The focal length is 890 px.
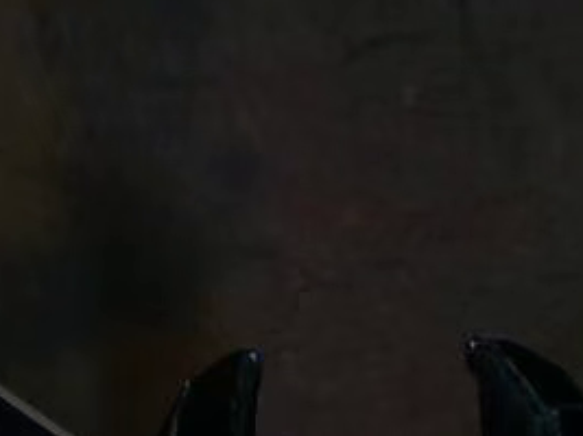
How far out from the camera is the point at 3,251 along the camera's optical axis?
386mm

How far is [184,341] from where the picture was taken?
1.160 ft

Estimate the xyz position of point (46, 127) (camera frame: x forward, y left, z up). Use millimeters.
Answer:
(328, 90, 33)

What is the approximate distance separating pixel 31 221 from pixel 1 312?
2.98 inches

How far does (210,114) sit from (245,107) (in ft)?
0.048

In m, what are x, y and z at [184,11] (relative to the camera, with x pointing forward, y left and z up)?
(0.272, 0.032, 0.063)

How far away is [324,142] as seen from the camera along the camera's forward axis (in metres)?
0.271

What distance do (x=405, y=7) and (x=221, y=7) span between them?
59mm

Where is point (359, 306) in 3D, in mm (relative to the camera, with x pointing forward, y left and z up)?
(299, -23, -30)

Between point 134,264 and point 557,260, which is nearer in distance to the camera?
point 557,260

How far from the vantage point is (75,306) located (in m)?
0.380

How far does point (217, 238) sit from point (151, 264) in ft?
0.126

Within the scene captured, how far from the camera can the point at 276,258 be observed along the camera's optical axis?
0.306m

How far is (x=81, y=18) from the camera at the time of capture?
0.963 feet

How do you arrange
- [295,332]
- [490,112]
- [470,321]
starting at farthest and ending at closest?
1. [295,332]
2. [470,321]
3. [490,112]

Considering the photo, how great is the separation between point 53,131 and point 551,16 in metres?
0.188

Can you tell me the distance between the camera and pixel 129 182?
0.322m

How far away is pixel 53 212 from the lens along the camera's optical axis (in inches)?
13.89

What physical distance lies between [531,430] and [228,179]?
21.8 cm

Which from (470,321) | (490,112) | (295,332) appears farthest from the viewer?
(295,332)

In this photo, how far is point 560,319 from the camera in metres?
0.262

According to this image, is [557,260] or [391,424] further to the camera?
[391,424]
